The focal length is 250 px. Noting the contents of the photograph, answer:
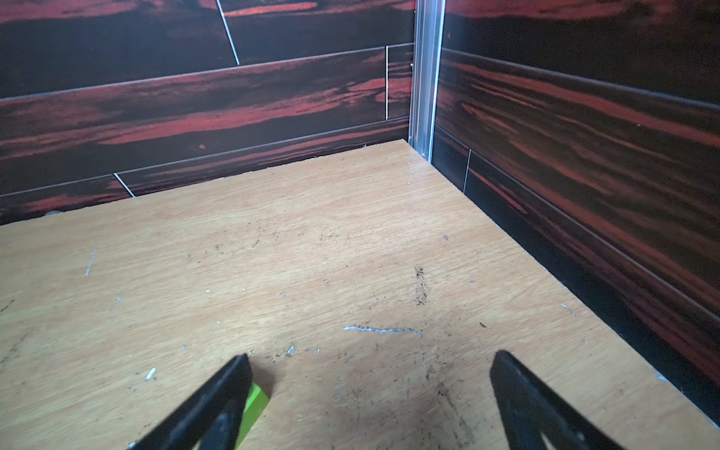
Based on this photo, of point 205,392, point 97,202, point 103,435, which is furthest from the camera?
point 97,202

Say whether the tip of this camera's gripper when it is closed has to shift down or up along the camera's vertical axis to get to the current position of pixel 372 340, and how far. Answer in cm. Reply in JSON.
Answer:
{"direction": "down", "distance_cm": 4.0}

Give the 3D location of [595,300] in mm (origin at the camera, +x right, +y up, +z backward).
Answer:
(225, -71, -245)

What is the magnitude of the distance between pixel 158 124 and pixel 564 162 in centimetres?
51.5

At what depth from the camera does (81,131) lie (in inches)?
13.69

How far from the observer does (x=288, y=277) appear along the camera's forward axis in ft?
0.868

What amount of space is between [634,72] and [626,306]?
0.580 ft

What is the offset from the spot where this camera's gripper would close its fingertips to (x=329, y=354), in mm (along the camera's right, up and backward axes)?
(-28, -48, -106)

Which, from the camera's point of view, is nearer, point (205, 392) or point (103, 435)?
point (205, 392)

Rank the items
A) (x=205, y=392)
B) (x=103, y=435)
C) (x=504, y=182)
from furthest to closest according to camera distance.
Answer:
(x=504, y=182), (x=103, y=435), (x=205, y=392)

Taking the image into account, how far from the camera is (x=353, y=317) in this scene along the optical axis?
0.224 metres

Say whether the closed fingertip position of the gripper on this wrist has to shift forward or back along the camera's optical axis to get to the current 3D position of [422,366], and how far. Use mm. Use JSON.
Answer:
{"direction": "forward", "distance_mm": 94}

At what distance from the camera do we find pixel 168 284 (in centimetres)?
26.9

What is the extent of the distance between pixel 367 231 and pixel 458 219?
0.115 meters

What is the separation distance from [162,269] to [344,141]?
0.321m

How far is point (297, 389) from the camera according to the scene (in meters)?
0.184

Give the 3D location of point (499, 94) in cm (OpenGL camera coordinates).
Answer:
(15.8, 14.0, -29.6)

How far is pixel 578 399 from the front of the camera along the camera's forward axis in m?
0.168

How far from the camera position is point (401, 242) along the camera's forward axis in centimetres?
29.2

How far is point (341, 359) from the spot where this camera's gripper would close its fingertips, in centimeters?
11.5

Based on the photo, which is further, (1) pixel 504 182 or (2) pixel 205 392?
(1) pixel 504 182

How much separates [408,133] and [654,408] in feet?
1.419

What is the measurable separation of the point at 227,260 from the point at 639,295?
396mm

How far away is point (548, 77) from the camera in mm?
237

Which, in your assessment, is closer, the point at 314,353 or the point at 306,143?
the point at 314,353

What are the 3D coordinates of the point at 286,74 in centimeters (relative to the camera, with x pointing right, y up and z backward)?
(-11.5, 20.6, -37.5)

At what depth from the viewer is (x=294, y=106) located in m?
0.404
